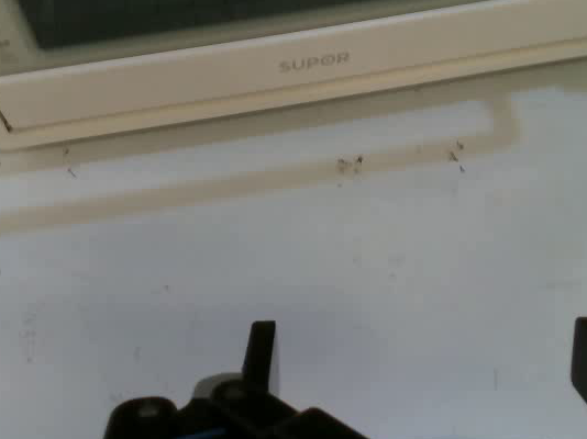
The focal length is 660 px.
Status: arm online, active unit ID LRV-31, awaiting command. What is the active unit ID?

LRV-31

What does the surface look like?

It is a whitish surface with a tan band and some small dark marks.

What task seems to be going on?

No clear task is visible; the gripper is empty over the surface in front of an appliance.

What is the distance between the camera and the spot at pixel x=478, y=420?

About 0.345 metres.

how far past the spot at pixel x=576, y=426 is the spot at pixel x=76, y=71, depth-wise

0.063 metres, approximately.

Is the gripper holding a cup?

No, the gripper isn't holding a cup.

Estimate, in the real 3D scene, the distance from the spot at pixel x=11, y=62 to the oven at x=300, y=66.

Roughly 0.172 metres in a straight line.

